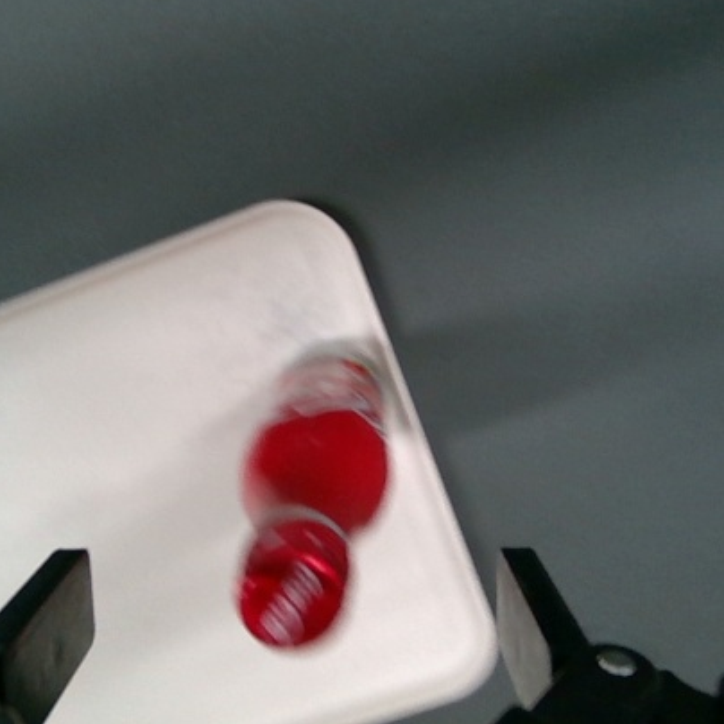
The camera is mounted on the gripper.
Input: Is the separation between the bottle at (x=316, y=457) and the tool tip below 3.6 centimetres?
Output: no
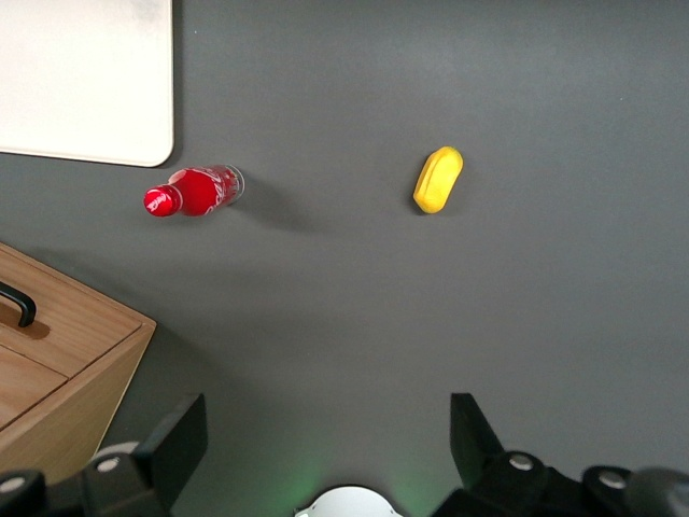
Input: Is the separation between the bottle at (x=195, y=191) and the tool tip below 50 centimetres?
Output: yes
